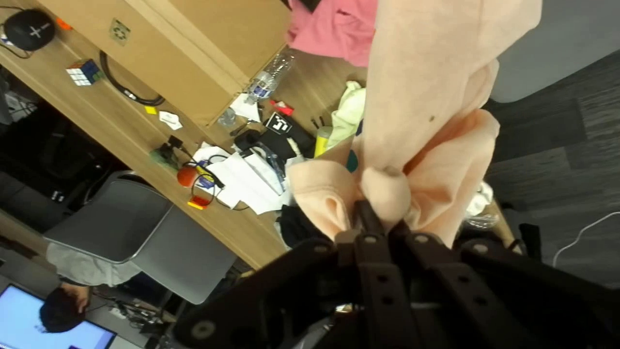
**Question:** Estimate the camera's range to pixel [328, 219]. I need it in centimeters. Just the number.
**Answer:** 16.4

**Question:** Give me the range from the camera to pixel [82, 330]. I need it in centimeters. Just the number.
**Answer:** 284.9

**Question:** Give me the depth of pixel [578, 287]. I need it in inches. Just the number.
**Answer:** 4.0

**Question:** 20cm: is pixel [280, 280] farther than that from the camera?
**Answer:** Nope

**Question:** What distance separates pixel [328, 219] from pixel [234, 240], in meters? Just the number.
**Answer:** 1.628

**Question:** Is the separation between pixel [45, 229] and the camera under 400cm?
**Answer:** Yep

